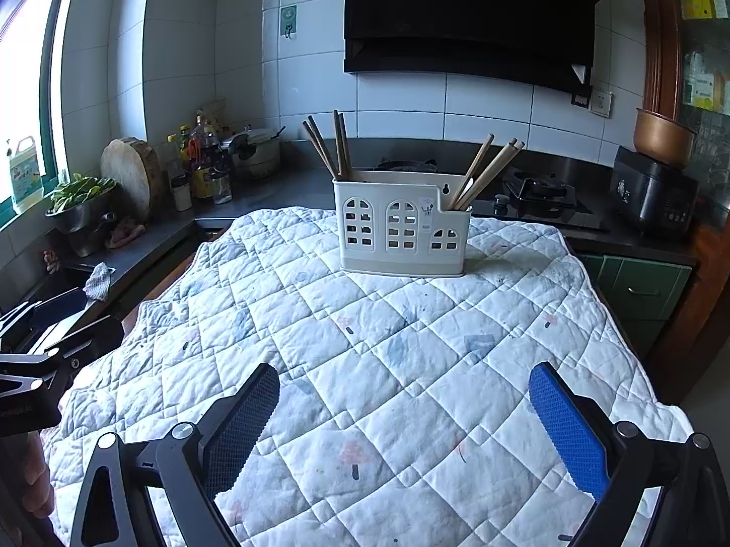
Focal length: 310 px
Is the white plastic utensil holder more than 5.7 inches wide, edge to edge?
yep

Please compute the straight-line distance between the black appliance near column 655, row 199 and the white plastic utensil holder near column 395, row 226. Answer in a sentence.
I get 31.5 inches.

